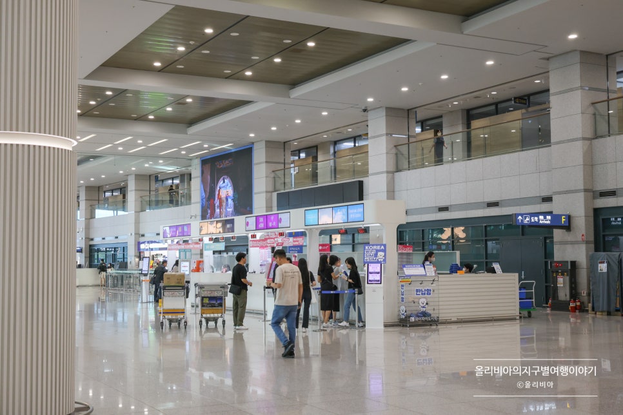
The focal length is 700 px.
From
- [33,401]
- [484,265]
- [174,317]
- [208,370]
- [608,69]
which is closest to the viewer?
[33,401]

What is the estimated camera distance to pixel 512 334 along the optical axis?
13.2 meters

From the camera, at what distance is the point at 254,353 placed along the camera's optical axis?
10.6 metres

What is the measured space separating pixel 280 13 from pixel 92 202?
41.9 meters

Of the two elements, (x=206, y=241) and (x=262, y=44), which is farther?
(x=206, y=241)

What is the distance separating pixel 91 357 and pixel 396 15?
9758 mm

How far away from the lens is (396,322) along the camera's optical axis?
49.9 ft

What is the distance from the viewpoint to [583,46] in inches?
703

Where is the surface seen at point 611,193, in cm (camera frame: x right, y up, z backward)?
(775, 38, -1805)

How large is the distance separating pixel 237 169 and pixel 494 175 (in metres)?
14.5

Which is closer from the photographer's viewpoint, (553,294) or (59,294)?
(59,294)

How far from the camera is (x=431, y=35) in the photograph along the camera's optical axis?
53.4ft

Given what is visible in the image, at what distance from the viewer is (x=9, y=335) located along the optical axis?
552cm

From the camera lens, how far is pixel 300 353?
10625 mm

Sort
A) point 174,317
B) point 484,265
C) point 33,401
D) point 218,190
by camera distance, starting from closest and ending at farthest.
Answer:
point 33,401 → point 174,317 → point 484,265 → point 218,190

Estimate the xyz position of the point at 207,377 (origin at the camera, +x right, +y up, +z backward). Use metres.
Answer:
(-1.25, -2.04, -8.36)

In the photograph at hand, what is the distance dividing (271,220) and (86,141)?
47.5 feet

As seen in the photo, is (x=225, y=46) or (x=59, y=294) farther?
(x=225, y=46)

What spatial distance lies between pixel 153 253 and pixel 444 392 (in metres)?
36.9

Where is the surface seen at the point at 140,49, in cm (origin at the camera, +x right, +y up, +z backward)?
(-445, 412, -1814)

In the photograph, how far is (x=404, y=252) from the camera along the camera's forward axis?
1780cm

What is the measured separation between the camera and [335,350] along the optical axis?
11.0 m

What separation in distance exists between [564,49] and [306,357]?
12.2 meters
